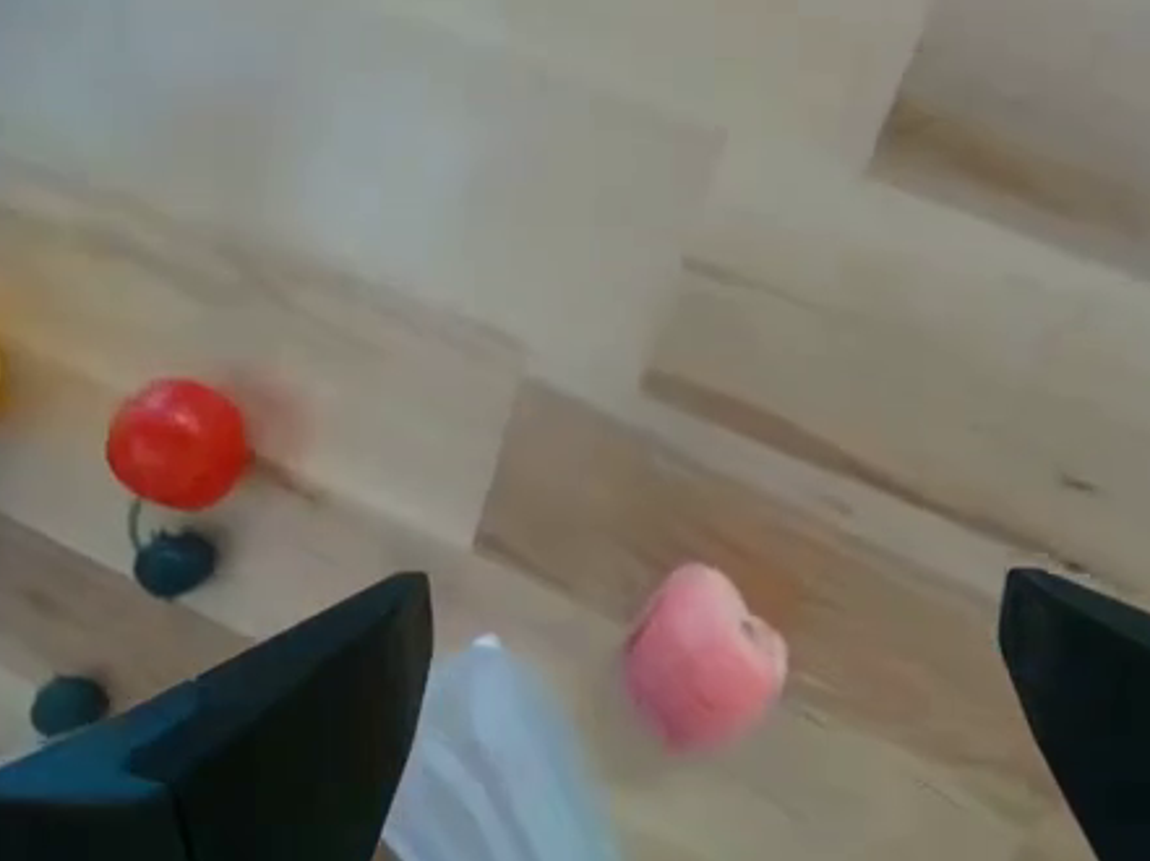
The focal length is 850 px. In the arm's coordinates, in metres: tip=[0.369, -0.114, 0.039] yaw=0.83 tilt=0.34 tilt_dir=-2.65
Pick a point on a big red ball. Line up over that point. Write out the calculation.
Big red ball: at (176, 450)
Going straight down, the gripper lands at: (775, 511)
Gap right in the picture ≈ -0.109 m
Gap up in the picture ≈ 0.008 m
Picture right, in the arm's axes = (cos(yaw), sin(yaw)) = (cos(0.83), sin(0.83)) = (0.675, 0.738)
Picture up, in the arm's axes = (-sin(yaw), cos(yaw)) = (-0.738, 0.675)
Move = gap right × picture right + gap up × picture up = -0.109 × (0.675, 0.738) + 0.008 × (-0.738, 0.675) = (-0.079, -0.075) m
New position = tip + move = (0.369, -0.114) + (-0.079, -0.075) = (0.290, -0.189) m
Length of the move = √((-0.079)² + (-0.075)²) = 0.109 m
Lined up already (within 0.02 m)? 0.109 ≥ 0.02, so no
